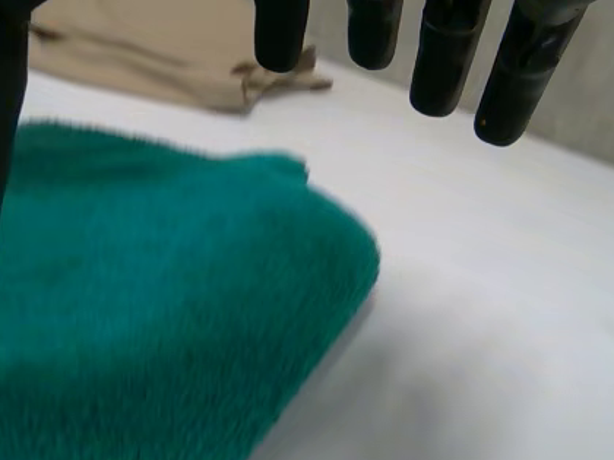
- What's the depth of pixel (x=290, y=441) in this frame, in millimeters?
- around 187 millimeters
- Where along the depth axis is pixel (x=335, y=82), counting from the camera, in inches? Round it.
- around 26 inches
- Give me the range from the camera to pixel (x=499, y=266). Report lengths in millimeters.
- around 334 millimeters
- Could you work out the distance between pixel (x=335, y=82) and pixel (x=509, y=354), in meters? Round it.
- around 0.46 meters
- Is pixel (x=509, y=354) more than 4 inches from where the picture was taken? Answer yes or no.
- yes
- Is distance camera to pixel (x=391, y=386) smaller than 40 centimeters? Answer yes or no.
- yes
